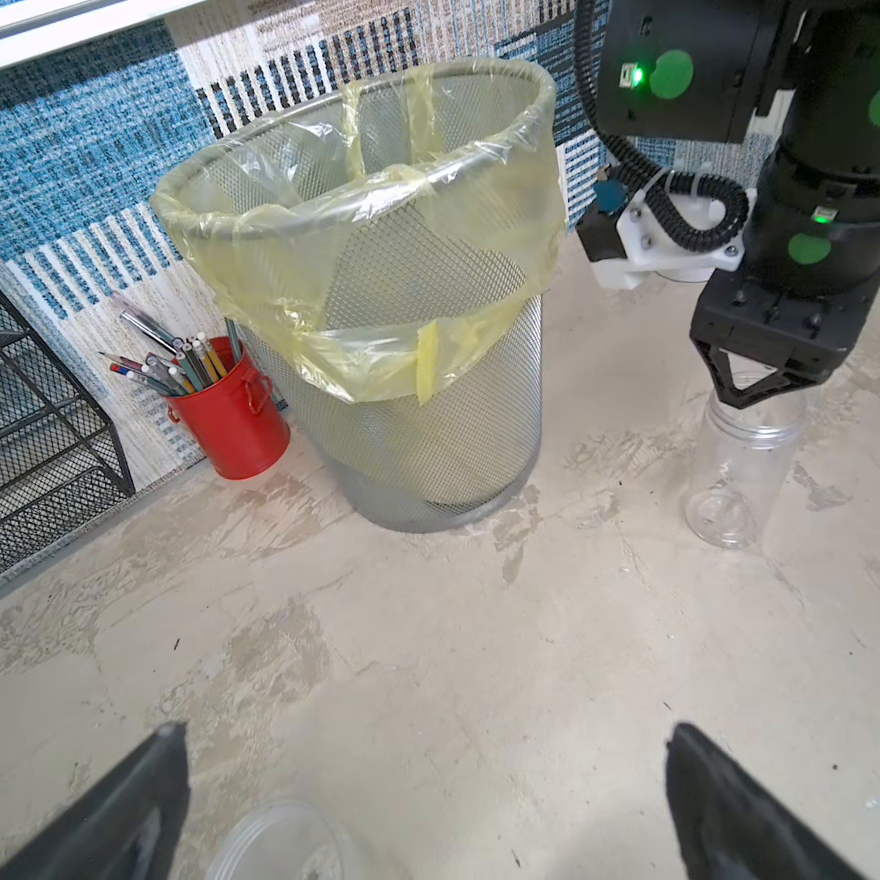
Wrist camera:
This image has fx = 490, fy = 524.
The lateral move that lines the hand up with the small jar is 0.209 metres to the right.
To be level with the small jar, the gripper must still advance 0.234 metres.
